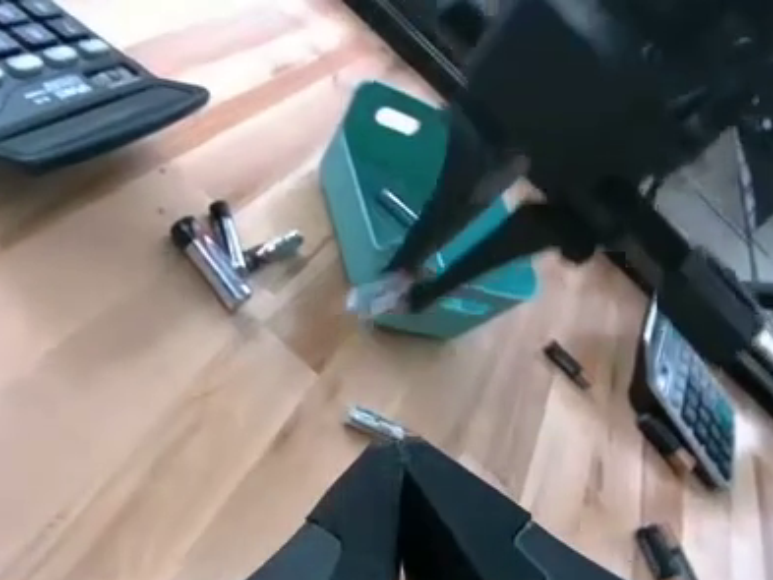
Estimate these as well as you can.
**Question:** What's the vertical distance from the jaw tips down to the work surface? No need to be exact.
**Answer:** 0.15 metres

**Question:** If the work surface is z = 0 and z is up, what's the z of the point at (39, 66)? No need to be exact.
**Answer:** 0.03 metres

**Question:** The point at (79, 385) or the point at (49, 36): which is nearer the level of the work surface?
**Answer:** the point at (79, 385)

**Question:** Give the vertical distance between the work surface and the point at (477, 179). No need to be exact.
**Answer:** 0.13 metres

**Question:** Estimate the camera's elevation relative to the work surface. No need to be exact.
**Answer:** 0.23 metres

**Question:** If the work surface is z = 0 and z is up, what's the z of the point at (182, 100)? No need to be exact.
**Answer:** 0.04 metres

